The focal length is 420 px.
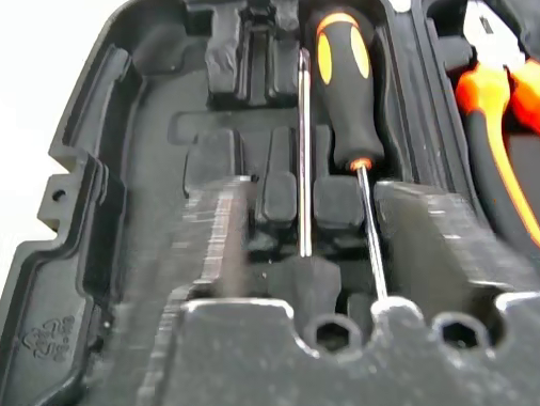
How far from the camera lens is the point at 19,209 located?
19.3 cm

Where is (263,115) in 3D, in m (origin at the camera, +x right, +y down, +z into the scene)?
(-0.003, -0.040, 0.194)

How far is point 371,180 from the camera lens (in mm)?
167

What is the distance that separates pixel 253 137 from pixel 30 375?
0.381ft

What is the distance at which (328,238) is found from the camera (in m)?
0.156

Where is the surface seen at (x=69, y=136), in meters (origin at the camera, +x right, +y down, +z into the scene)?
(-0.079, -0.027, 0.169)

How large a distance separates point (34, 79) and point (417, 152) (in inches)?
8.00

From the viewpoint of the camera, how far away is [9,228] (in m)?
0.189

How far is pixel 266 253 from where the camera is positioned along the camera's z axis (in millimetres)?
160

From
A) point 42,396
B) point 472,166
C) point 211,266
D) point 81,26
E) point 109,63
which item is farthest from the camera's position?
point 81,26

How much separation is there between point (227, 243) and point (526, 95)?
0.513 feet

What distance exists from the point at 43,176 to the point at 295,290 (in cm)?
13.4

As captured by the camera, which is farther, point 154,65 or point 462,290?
point 154,65

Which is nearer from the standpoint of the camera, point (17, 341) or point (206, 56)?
point (17, 341)

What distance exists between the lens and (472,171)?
0.154 meters

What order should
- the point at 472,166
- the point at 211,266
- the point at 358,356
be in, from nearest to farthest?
1. the point at 358,356
2. the point at 211,266
3. the point at 472,166

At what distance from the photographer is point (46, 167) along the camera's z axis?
0.663ft

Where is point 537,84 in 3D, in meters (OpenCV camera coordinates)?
(0.111, -0.049, 0.168)

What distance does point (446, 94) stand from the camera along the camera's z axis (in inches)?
6.52

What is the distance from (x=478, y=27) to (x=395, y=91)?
5.8 centimetres

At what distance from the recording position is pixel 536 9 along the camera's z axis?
194 mm

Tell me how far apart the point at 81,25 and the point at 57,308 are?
179mm

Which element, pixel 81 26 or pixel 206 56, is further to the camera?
pixel 81 26
